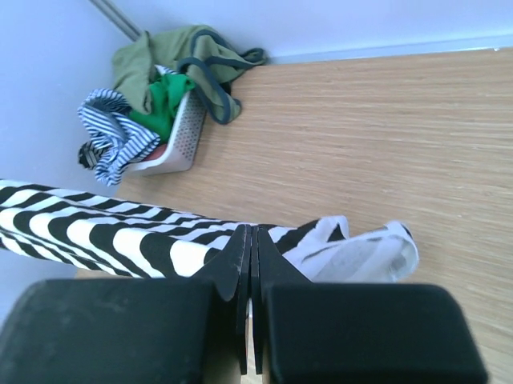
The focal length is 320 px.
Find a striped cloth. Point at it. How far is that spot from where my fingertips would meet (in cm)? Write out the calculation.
Where the fingertips would meet: at (251, 229), depth ≈ 14.9 cm
Striped cloth: at (120, 143), depth ≈ 65.2 cm
Ahead = object depth - fingertip depth = 65.2 - 14.9 = 50.3 cm
Right of the fingertips ≈ -28.3 cm
Down from the fingertips ≈ -11.8 cm
Straight-line distance = sqrt(ahead^2 + right^2 + down^2) = sqrt(50.3^2 + (-28.3)^2 + (-11.8)^2) = 58.9 cm
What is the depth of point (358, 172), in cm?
50.9
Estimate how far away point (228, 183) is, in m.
0.64
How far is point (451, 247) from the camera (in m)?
0.40
